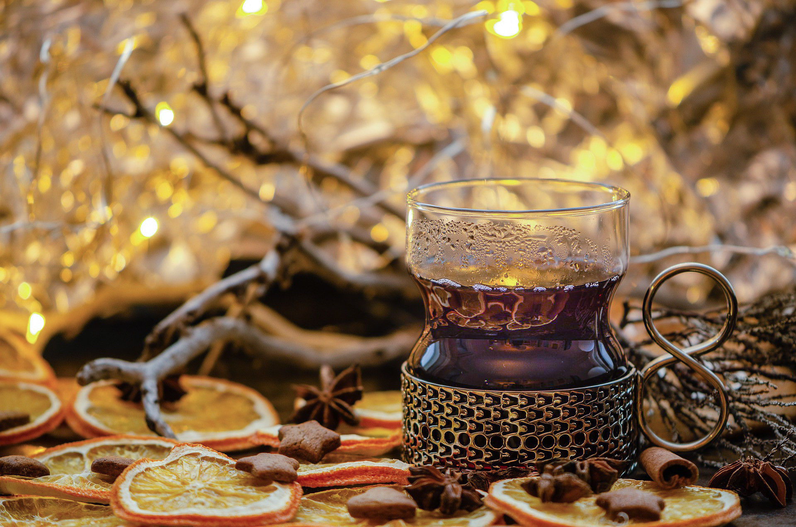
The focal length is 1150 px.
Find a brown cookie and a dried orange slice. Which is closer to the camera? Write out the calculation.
Brown cookie: pixel (382, 505), depth ~ 33.3 cm
Dried orange slice: pixel (185, 416), depth ~ 43.4 cm
Depths: 33.3 < 43.4
Closer: brown cookie
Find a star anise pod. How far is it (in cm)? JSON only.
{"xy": [587, 470], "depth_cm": 34.3}
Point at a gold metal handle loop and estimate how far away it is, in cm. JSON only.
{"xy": [688, 352], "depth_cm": 36.5}
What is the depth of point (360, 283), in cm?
53.2
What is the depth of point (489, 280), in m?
0.364
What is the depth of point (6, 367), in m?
0.469
